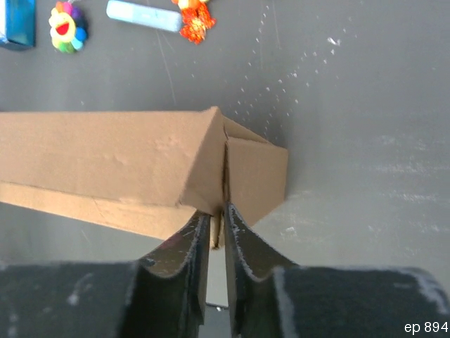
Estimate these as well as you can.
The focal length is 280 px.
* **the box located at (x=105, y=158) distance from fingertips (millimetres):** 67
